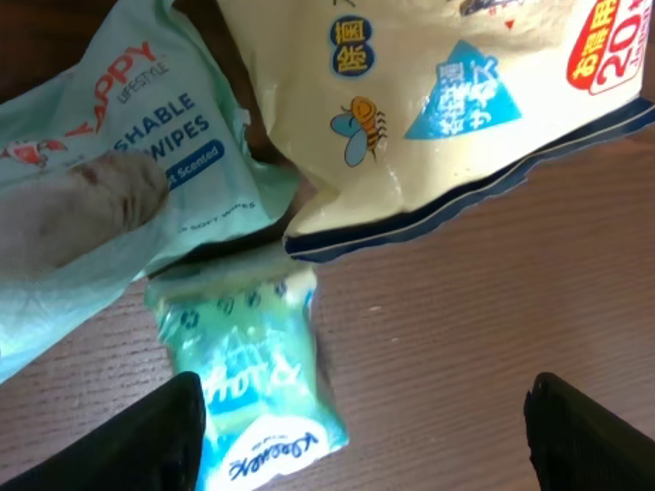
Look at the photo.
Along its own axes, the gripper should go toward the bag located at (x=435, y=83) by 1.9 centimeters to the right and 5.6 centimeters up.
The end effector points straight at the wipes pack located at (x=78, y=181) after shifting 6.3 centimeters to the left and 3.8 centimeters up.
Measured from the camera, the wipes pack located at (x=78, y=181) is 10.3 centimeters away.
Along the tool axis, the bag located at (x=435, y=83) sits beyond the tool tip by 4.9 centimeters.
